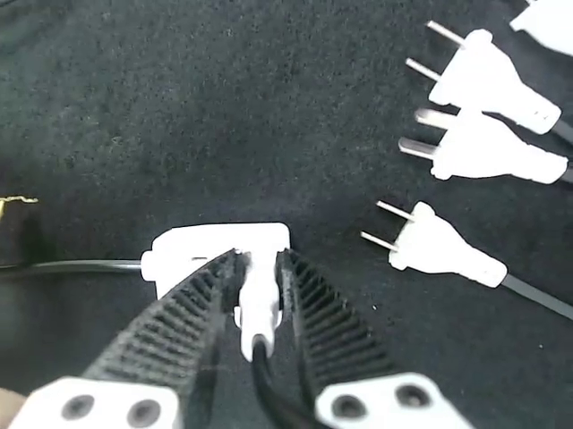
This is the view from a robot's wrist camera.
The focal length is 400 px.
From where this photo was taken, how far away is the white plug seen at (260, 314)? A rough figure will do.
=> 12cm
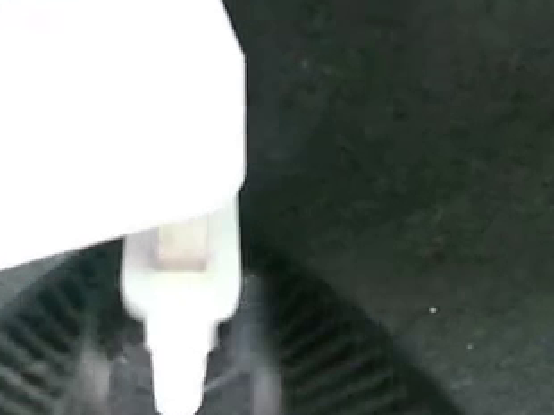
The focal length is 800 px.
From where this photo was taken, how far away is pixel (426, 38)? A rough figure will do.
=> 10cm
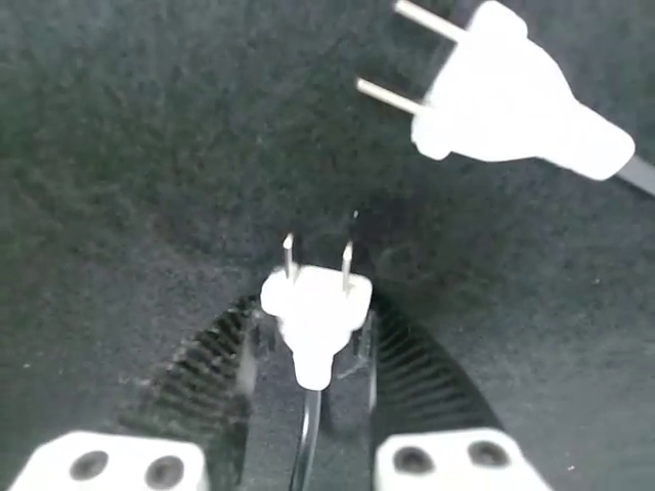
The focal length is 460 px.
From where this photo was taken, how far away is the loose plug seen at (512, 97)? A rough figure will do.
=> 7cm
